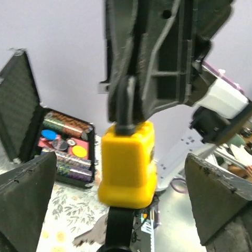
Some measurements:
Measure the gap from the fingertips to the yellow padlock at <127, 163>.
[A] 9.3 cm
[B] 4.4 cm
[B]
